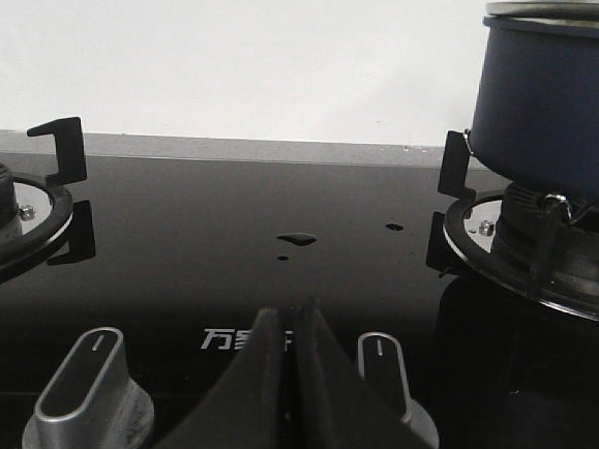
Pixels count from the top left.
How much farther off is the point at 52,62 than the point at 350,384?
45.2cm.
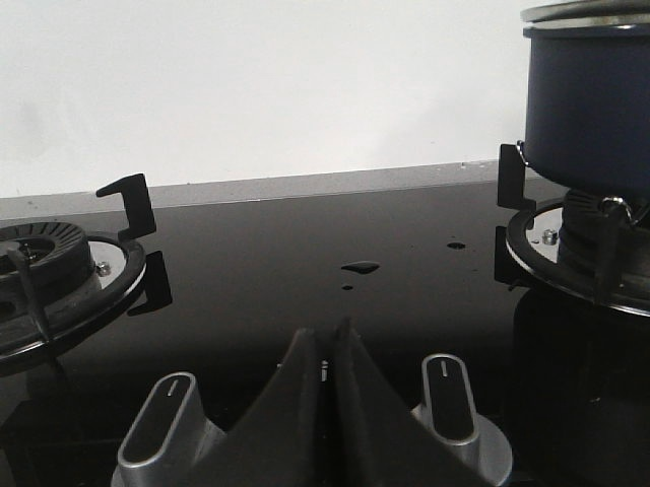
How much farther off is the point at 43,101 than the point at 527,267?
24.0cm.
